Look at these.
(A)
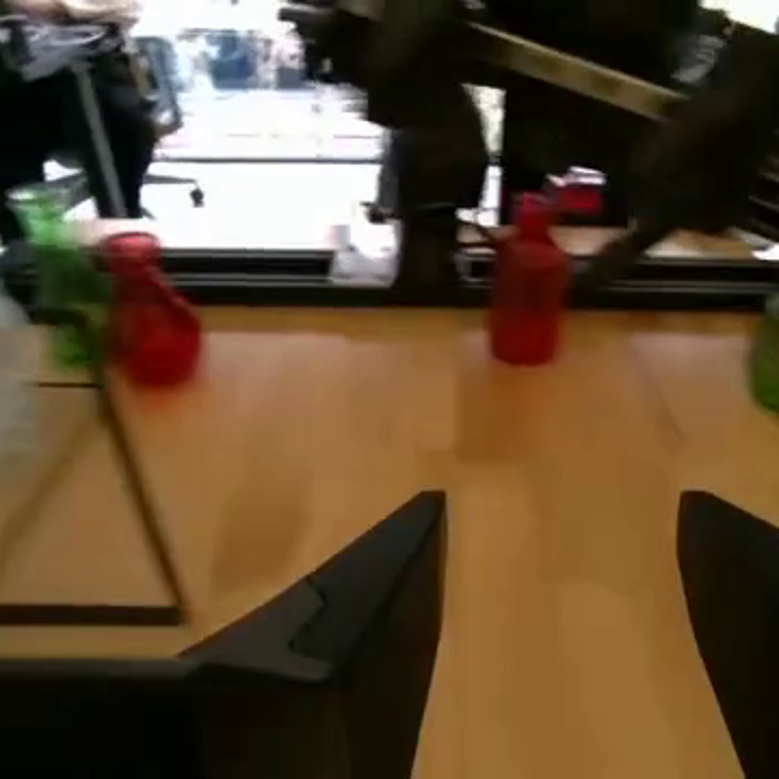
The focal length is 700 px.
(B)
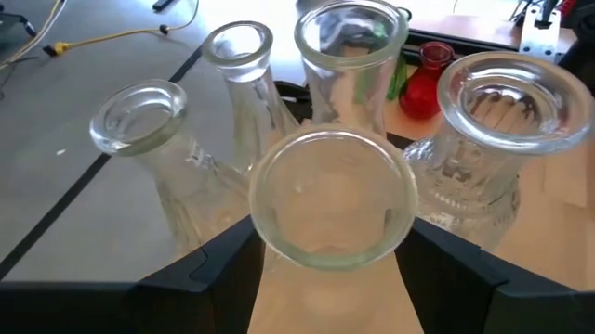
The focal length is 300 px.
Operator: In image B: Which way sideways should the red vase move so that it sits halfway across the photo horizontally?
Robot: left
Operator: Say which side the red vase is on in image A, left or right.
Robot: right
